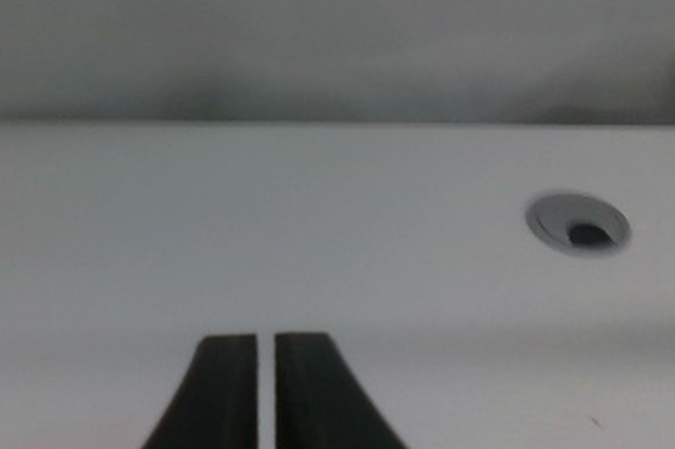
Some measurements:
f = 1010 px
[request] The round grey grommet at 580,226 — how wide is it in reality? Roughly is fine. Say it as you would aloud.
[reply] two inches
